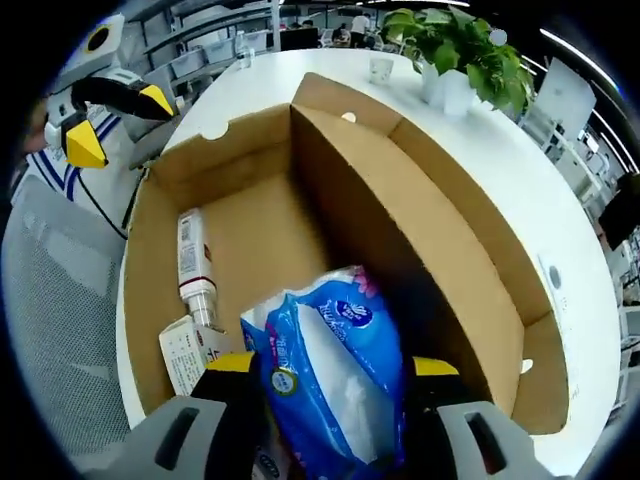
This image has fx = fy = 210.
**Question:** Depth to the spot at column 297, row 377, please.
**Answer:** 9.6 cm

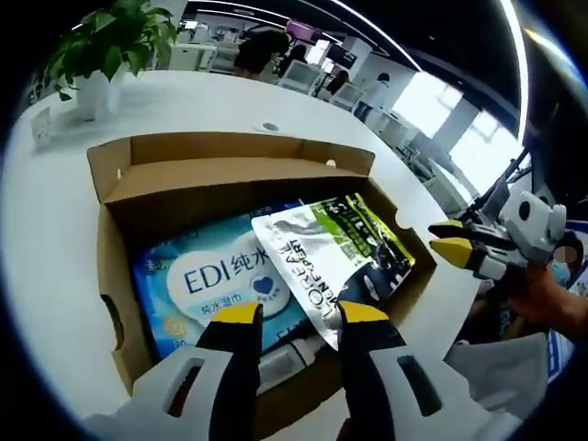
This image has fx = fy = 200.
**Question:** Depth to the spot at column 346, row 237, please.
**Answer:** 18.0 cm

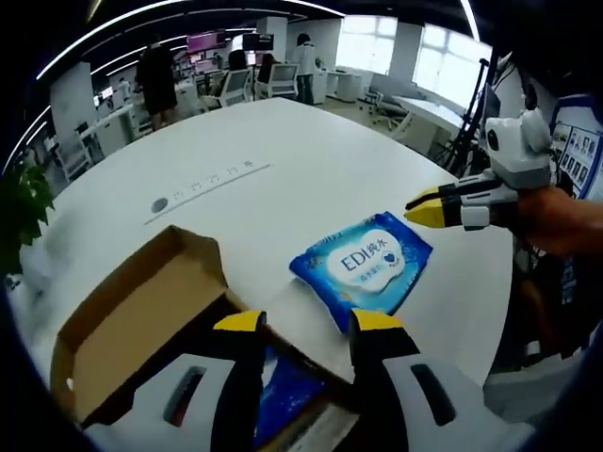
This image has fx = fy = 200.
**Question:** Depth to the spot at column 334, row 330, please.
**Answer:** 20.2 cm

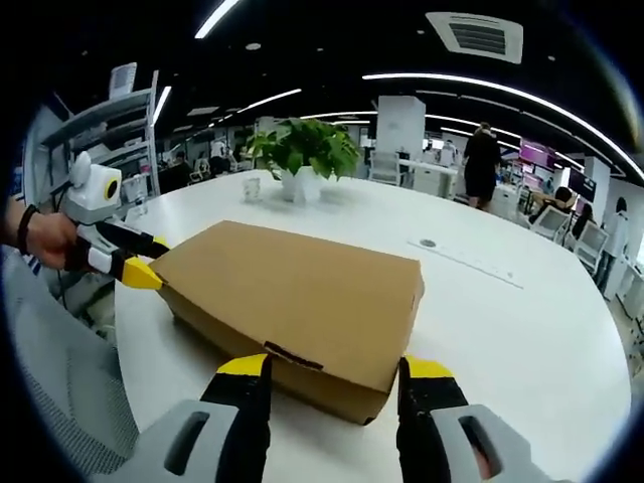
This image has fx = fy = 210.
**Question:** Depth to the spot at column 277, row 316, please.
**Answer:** 13.8 cm

